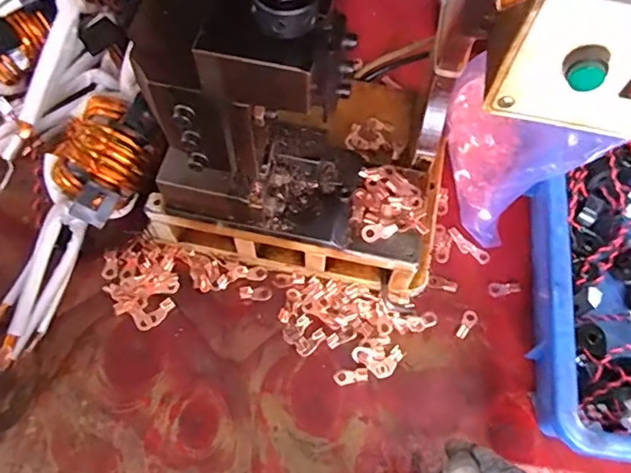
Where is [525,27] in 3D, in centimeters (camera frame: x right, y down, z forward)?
(8.9, -8.9, 21.8)

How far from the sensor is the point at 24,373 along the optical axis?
39.4 cm

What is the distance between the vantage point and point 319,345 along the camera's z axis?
404 mm

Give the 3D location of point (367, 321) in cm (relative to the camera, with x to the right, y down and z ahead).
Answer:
(4.2, 6.8, 41.4)

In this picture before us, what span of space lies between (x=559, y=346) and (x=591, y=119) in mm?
153

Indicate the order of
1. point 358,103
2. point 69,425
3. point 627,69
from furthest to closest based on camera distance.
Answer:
1. point 358,103
2. point 69,425
3. point 627,69

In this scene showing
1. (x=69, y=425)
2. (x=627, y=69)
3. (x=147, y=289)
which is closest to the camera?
(x=627, y=69)

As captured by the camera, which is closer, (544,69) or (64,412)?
(544,69)

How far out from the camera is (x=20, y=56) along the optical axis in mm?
455

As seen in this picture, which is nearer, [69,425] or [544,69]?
[544,69]

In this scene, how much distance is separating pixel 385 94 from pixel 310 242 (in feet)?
0.670

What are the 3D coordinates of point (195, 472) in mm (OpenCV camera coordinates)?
(-84, 165, 364)

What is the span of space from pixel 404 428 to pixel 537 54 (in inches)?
10.65

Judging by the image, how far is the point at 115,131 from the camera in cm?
39.9

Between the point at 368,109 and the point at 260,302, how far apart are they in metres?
0.211

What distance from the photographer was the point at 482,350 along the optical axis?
16.08 inches

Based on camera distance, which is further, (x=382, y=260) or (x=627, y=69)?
(x=382, y=260)

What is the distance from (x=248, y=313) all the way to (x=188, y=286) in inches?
2.13

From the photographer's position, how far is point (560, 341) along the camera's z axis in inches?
13.24

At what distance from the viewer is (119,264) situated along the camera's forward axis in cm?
43.2

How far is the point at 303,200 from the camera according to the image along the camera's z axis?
1.254ft

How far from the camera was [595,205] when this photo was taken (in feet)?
1.437

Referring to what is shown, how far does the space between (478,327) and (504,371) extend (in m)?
0.039
